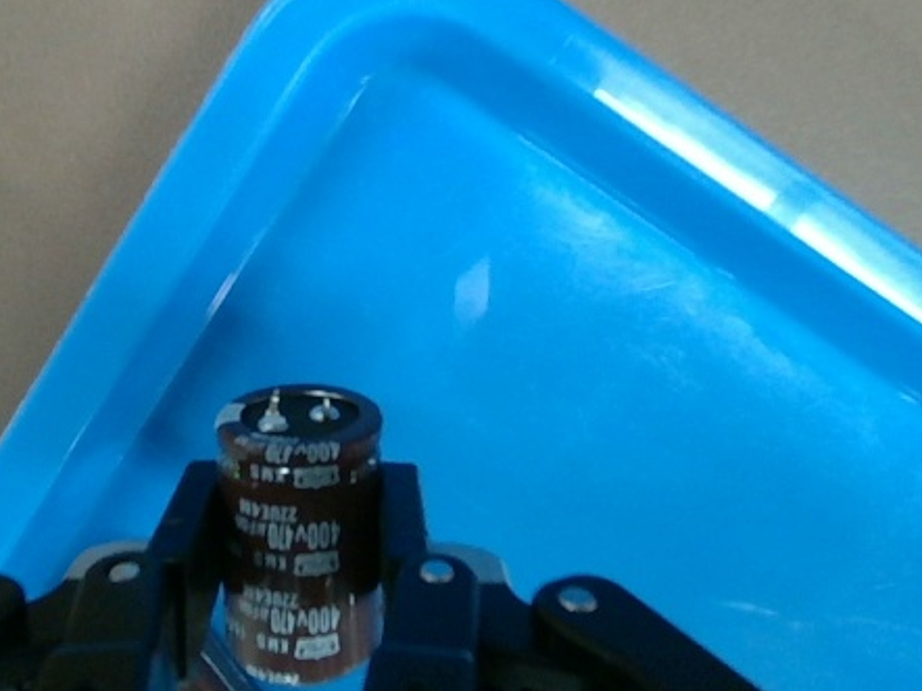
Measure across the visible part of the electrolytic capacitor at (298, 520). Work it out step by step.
Actual size ≈ 5.1 cm
Edges: (297, 385), (301, 685)
Size in the image = √((301 − 297)² + (685 − 385)²) = 300 px
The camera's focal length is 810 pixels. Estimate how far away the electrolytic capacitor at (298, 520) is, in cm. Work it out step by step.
Depth = focal length × actual size / size in the image = 810 × 5.1 / 300 = 13.8 cm
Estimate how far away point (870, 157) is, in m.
0.187
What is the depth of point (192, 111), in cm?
18.6
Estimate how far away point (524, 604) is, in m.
0.116
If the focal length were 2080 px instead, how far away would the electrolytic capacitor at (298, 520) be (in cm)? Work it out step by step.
Depth = focal length × actual size / size in the image = 2080 × 5.1 / 300 = 35.4 cm
